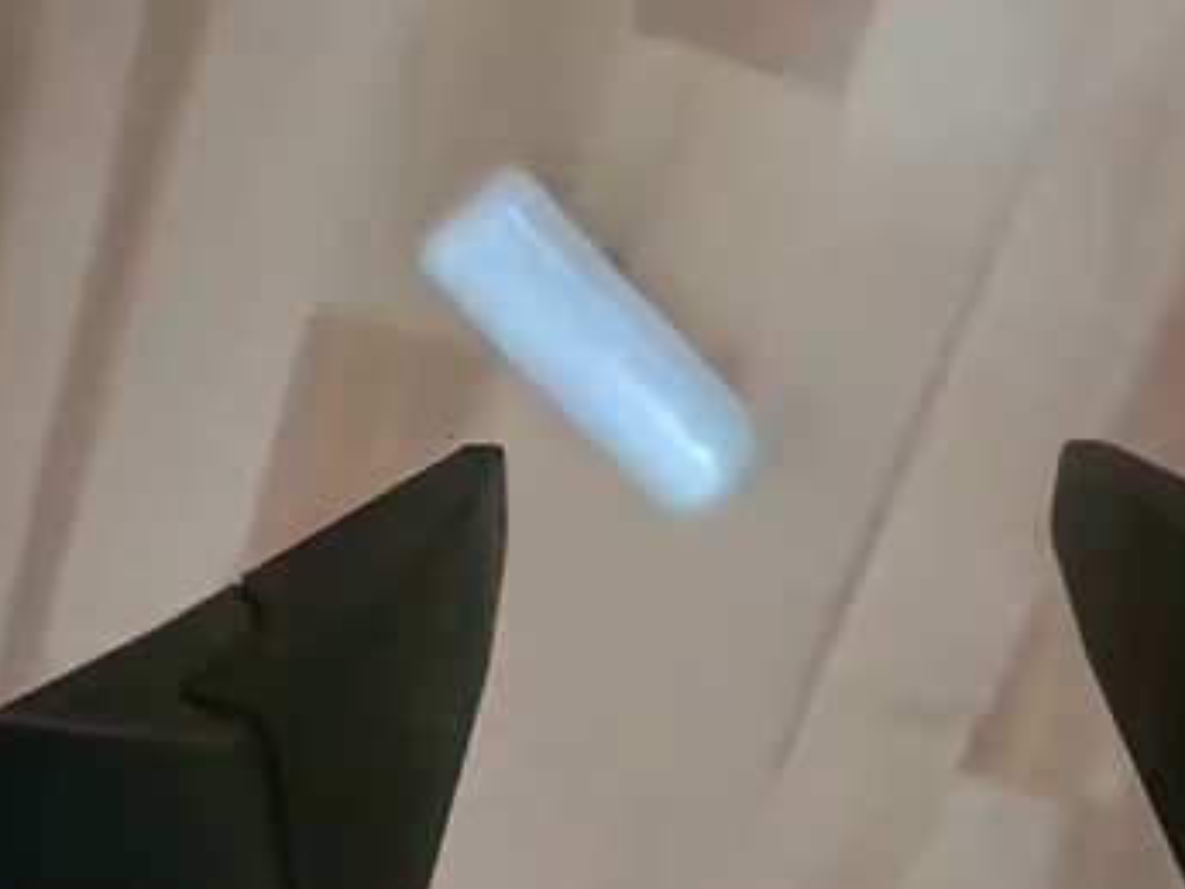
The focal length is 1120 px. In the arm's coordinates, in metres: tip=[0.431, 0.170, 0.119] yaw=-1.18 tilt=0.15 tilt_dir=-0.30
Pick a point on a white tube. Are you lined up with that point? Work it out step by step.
White tube: pixel (589, 341)
Where the gripper would land: (670, 237)
Offset right in the picture ~ -0.017 m
Offset up in the picture ~ -0.016 m
Picture right, in the arm's axes = (cos(yaw), sin(yaw)) = (cos(-1.18), sin(-1.18)) = (0.381, -0.925)
Picture up, in the arm's axes = (-sin(yaw), cos(yaw)) = (0.925, 0.381)
Move = offset right * picture right + offset up * picture up = -0.017 * (0.381, -0.925) + (-0.016) * (0.925, 0.381) = (-0.021, 0.010) m
Goal = tip + move = (0.431, 0.170) + (-0.021, 0.010) = (0.410, 0.180) m
Length of the move = sqrt((-0.021)**2 + 0.010**2) = 0.023 m
Lined up (within 0.02 m)? 0.023 >= 0.02, so no
